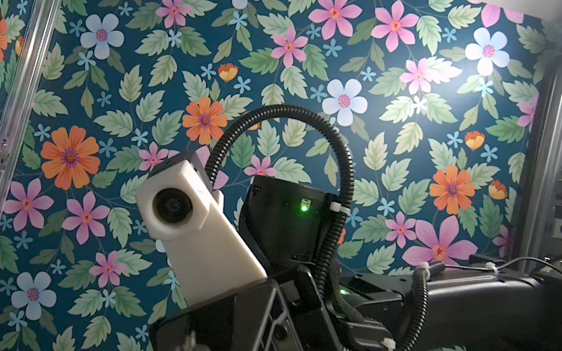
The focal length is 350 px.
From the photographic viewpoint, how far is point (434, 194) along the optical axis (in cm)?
79.6

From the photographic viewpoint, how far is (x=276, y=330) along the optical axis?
7.04 inches

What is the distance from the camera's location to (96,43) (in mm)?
635

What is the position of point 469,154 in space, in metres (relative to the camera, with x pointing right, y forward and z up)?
(0.355, 0.816, 0.040)

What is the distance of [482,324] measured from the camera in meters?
0.364

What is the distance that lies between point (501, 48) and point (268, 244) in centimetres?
77.4

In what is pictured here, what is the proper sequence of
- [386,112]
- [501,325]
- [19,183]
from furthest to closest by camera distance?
1. [386,112]
2. [19,183]
3. [501,325]

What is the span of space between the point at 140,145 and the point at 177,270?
52.0 centimetres

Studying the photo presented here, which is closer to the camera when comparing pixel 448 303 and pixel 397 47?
pixel 448 303

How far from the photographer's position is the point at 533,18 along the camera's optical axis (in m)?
0.857

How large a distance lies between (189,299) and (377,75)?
67.0cm

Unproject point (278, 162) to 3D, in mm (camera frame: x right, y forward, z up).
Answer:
(-14, 721, 23)

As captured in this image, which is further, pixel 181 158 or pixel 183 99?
pixel 183 99

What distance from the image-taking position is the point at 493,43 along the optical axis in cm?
83.3

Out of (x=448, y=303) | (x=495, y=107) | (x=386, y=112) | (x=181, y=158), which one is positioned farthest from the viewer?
(x=495, y=107)

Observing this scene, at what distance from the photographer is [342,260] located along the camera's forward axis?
750 millimetres

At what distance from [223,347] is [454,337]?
0.780 feet

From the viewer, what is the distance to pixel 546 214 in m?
0.819

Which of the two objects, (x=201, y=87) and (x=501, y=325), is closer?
(x=501, y=325)

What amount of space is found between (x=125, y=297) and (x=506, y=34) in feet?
2.984

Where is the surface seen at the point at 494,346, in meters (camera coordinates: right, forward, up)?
(0.212, 0.440, -0.167)

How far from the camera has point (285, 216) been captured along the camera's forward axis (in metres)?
0.267

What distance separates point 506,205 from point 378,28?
1.356 feet
